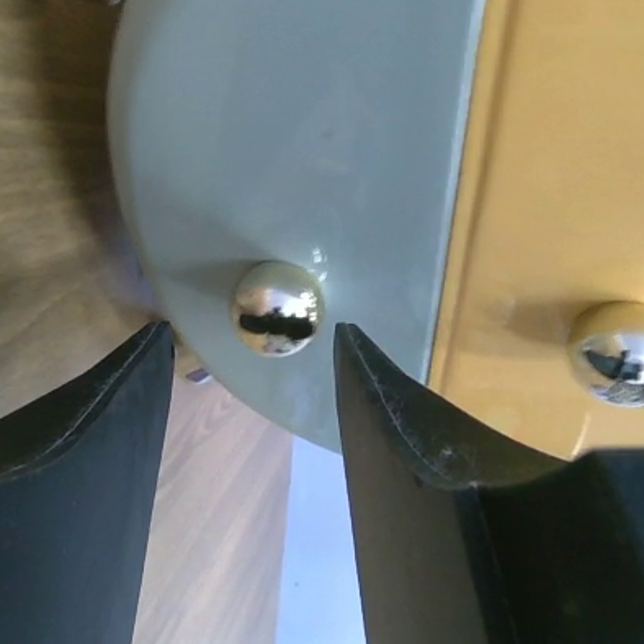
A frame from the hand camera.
Whether the small shiny knob at pixel (625, 348) is to the gripper's right.
(A) Yes
(B) No
=> A
